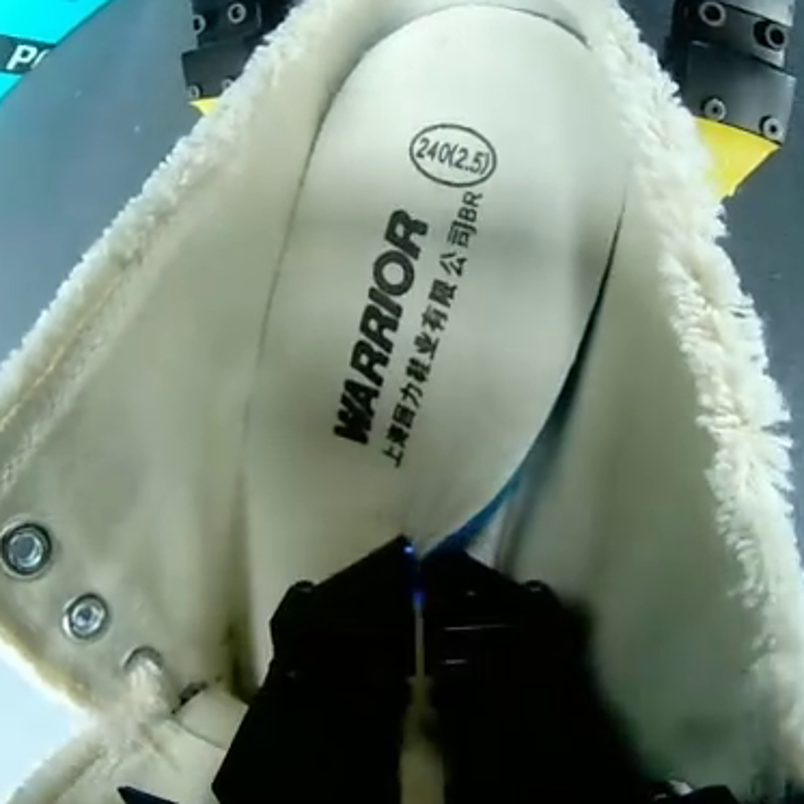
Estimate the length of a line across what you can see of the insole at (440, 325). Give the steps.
Actual span ≈ 6.1 cm
Edge pixels: (276, 276), (570, 364)
Span in pixels = √((570 - 276)² + (364 - 276)²) = 307 px
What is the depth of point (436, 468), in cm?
9.3
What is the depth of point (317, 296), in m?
0.09
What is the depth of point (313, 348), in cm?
9.2
